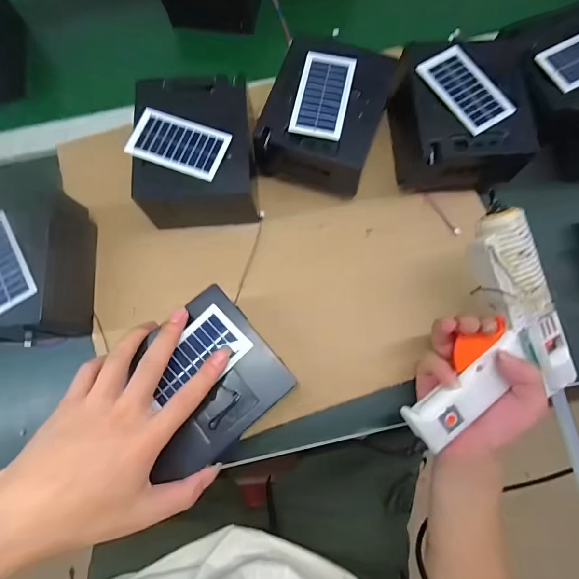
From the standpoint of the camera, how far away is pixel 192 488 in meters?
0.278

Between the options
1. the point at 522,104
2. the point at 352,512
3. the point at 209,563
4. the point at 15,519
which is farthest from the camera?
the point at 352,512

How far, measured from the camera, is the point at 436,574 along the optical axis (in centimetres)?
36.4

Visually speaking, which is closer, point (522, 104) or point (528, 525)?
point (522, 104)

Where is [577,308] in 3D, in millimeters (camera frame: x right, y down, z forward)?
(343, 23, 438)

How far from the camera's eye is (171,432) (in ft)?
0.909

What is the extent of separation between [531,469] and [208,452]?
1.073 m

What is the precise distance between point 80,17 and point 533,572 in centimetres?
173.6

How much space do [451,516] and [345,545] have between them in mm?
207

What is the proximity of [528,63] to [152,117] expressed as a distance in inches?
15.38

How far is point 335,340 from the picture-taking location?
0.469 m

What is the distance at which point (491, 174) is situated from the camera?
0.397 meters

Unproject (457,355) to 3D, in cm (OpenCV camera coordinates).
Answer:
(14.6, 5.7, 32.1)

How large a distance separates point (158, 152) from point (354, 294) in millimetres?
272

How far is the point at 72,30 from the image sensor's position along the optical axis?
2.008 ft

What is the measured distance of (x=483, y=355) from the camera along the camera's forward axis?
31.9 cm

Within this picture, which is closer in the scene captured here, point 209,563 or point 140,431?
point 140,431

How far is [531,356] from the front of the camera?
32.6cm

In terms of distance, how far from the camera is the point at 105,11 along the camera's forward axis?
2.097ft

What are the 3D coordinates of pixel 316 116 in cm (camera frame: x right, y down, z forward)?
(2.7, -17.2, 36.7)

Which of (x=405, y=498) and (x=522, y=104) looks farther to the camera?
(x=405, y=498)

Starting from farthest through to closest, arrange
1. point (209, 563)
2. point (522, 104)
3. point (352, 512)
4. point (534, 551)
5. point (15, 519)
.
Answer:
point (534, 551) → point (352, 512) → point (209, 563) → point (522, 104) → point (15, 519)

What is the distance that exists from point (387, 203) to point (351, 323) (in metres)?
0.151
